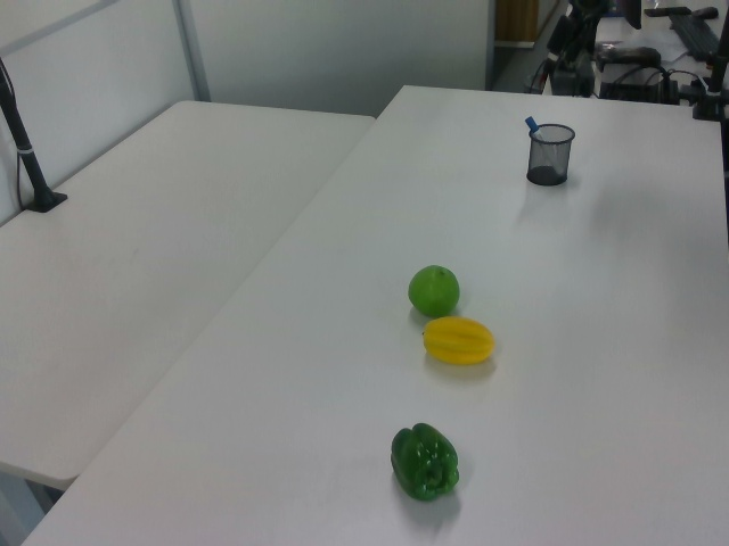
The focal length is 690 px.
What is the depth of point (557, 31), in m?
1.170
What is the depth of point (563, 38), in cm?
116.9
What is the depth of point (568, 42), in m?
1.194
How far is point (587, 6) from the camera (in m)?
1.157
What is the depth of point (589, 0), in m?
1.151
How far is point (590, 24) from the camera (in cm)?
120.9
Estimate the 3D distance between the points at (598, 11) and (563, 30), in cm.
6.5
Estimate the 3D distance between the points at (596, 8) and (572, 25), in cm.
5.0
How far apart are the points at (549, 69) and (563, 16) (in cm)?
9.6
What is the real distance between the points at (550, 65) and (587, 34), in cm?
9.6
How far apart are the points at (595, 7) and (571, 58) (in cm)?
14.3
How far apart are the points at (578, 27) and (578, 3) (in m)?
0.041
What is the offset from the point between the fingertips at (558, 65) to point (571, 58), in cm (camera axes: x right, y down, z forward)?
3.0, -2.0, 2.5
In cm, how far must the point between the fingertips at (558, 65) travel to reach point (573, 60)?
4.5
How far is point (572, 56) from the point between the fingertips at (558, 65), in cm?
4.5
